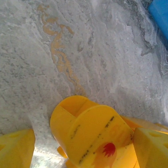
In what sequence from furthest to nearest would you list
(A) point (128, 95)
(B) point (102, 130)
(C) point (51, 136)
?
1. (A) point (128, 95)
2. (C) point (51, 136)
3. (B) point (102, 130)

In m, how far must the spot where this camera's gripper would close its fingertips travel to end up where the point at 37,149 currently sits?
0.04

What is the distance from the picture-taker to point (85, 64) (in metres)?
0.10

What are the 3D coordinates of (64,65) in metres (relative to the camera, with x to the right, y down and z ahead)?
(-0.014, -0.013, 0.097)

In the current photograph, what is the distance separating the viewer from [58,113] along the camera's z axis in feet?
0.30

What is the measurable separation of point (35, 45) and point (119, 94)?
8.1 cm

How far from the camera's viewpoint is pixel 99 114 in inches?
3.01

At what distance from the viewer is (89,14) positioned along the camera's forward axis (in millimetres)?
100

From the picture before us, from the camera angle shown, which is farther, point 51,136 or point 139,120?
point 139,120

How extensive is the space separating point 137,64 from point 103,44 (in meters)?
0.04

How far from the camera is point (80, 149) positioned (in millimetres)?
71

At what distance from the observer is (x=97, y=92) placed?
113mm

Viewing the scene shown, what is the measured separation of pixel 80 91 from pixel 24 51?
4.8 centimetres

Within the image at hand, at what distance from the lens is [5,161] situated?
60mm

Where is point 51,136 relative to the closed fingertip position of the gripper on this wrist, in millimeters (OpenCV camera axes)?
(-24, 4, 8)

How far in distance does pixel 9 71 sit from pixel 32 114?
0.03m

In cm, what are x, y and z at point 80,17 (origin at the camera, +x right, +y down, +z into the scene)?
(-0.2, -4.8, 9.7)

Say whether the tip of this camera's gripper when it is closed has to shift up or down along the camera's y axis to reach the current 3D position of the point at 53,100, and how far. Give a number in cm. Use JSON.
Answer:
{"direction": "up", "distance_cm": 2.4}

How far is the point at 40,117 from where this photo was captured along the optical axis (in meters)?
0.10

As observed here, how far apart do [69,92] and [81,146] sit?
0.04 m

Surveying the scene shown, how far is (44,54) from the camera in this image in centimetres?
9.0

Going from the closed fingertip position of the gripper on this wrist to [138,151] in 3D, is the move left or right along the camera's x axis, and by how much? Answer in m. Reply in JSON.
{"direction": "right", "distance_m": 0.035}

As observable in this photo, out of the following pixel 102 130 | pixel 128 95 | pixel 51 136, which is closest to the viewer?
pixel 102 130

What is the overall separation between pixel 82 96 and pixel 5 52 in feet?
0.20

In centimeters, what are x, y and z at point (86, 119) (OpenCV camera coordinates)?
(0.2, 1.9, 7.4)

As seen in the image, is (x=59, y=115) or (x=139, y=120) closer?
(x=59, y=115)

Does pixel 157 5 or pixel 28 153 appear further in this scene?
pixel 157 5
